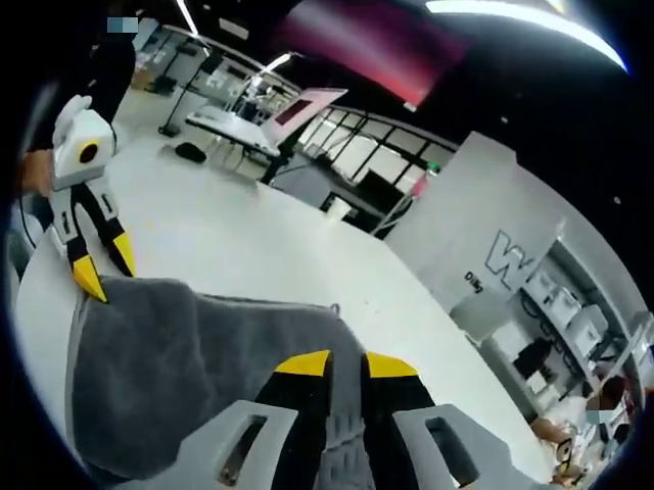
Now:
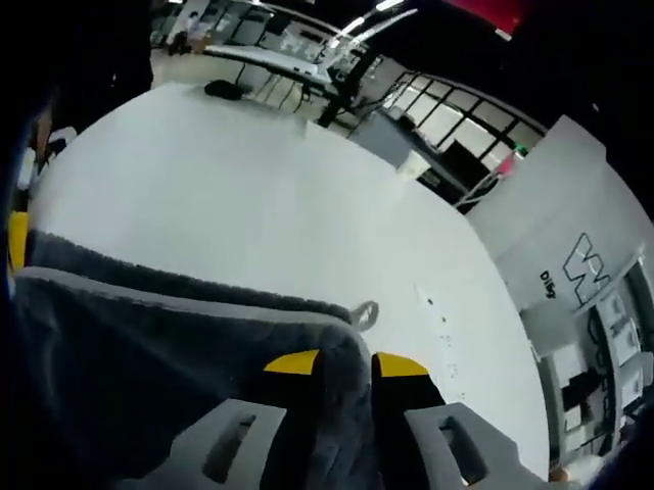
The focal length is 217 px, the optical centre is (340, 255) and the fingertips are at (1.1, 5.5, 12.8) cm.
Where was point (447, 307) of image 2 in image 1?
[389, 315]
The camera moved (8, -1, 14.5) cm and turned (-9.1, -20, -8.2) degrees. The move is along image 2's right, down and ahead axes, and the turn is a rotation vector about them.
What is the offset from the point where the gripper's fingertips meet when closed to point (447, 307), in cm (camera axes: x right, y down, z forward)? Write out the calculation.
In image 1: (389, 315)
Lens distortion: too large to triangulate
Estimated depth ~ 29.5 cm
Right of the camera ~ 16.3 cm
Down from the camera ~ 8.0 cm
Offset = (right, down, depth) - fingertips = (16.3, 8.0, 29.5) - (1.1, 5.5, 12.8) = (15.2, 2.5, 16.7) cm
Between the fingers? no
